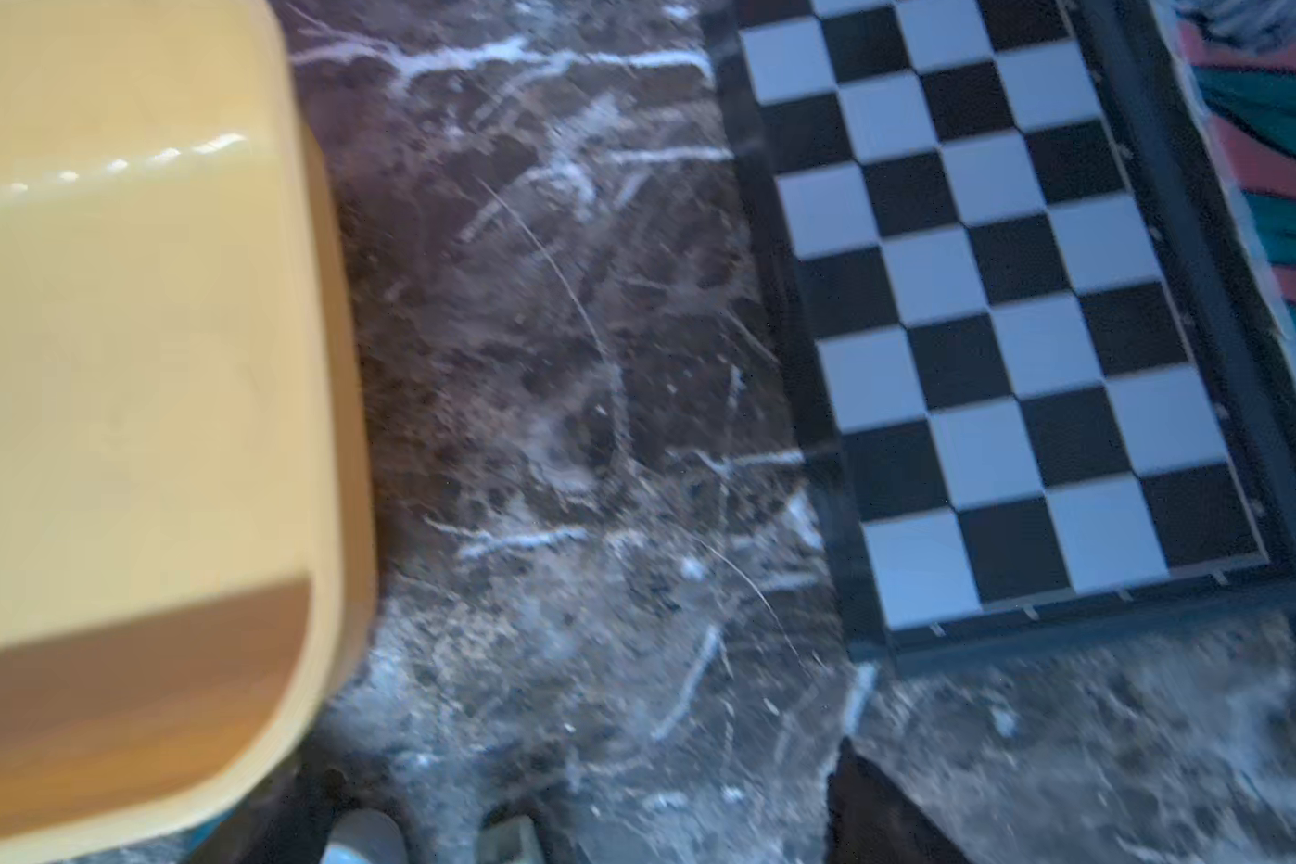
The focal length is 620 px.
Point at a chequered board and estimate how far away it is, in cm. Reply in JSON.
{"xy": [1035, 435], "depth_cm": 19.1}
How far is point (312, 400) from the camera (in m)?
0.168
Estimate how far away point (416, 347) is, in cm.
24.7
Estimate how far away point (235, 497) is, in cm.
23.6
